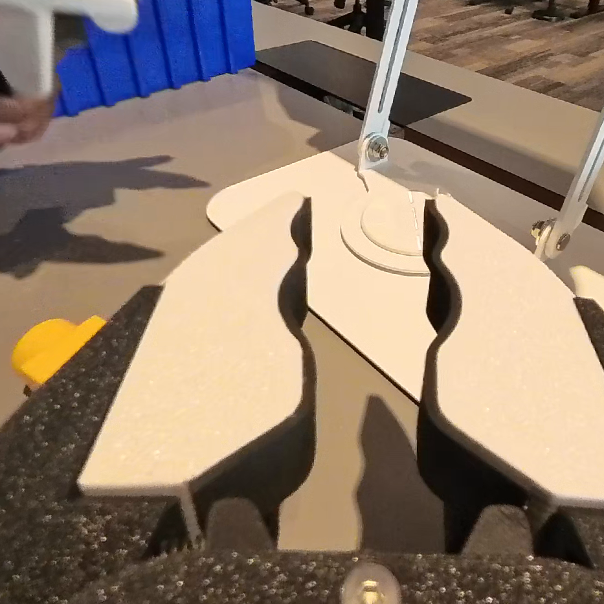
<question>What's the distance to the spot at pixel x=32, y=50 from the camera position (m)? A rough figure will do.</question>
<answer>0.20</answer>
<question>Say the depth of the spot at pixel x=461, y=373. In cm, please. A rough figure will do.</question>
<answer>8</answer>
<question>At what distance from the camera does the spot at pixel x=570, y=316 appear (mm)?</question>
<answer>86</answer>
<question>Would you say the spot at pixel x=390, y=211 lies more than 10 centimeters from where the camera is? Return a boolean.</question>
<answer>true</answer>
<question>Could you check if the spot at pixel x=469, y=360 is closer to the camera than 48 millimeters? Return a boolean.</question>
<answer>false</answer>
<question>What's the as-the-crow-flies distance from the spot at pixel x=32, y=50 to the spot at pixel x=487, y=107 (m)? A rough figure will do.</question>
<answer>0.37</answer>
